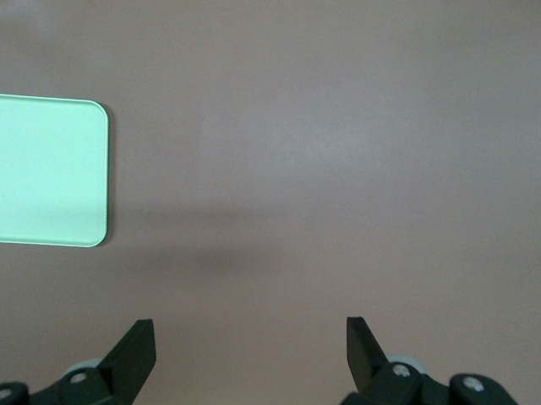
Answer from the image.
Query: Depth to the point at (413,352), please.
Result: approx. 639 mm
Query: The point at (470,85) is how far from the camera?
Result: approx. 587 mm
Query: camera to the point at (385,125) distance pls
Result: approx. 593 mm
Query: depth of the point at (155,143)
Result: approx. 591 mm
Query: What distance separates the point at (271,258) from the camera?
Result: approx. 616 mm
